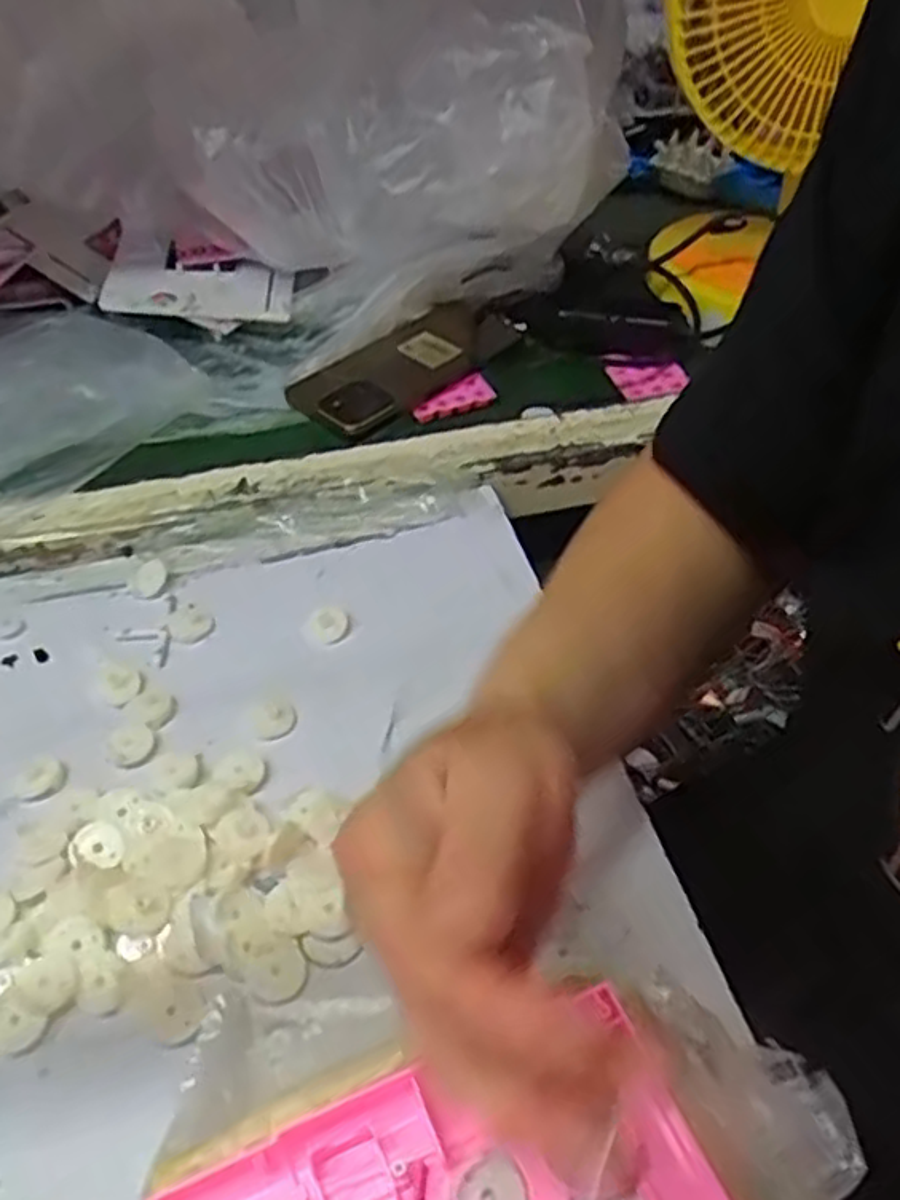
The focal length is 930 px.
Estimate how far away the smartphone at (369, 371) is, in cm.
65.5
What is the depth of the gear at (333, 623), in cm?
50.2
